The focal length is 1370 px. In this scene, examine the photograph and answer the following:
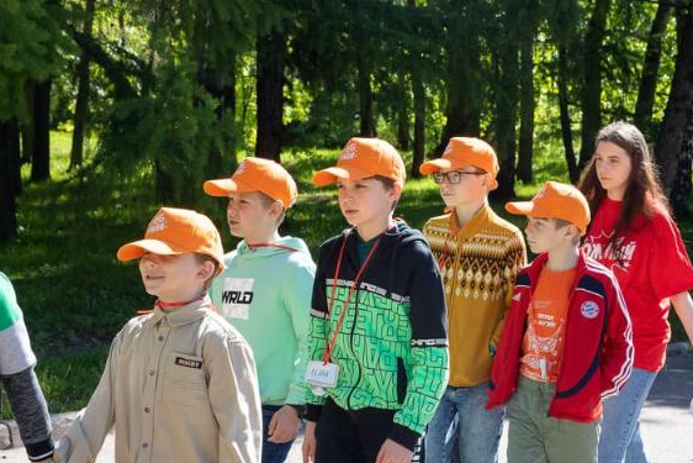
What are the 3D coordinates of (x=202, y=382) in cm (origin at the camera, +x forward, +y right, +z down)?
(414, -43, 45)

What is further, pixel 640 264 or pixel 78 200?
pixel 78 200

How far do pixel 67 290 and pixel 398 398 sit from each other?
10.6 metres

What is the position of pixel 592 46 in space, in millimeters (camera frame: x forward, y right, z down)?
(19434, 3498, -2626)

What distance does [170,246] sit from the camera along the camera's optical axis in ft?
13.6

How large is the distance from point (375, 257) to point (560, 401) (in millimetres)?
1132

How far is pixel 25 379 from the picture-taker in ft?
13.7

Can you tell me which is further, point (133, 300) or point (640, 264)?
point (133, 300)

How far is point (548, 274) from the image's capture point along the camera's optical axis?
5.56 meters

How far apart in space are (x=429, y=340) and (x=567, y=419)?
1009mm

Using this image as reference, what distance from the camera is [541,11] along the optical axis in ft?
52.7

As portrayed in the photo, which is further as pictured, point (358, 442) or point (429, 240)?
point (429, 240)

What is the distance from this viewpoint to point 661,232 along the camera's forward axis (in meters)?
6.47

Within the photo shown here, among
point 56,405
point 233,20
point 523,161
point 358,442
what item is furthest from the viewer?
point 523,161

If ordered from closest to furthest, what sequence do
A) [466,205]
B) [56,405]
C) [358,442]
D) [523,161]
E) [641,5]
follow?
[358,442]
[466,205]
[56,405]
[641,5]
[523,161]

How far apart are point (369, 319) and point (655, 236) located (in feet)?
7.25

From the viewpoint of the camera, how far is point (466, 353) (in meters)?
5.71

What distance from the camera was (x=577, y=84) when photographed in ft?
61.2

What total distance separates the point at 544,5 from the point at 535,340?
11.1 meters

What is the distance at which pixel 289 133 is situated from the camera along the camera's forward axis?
21.7 metres

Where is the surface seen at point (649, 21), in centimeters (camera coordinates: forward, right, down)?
(2220, 492, -341)

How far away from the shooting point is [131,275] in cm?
1567

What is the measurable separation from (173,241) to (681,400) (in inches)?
298
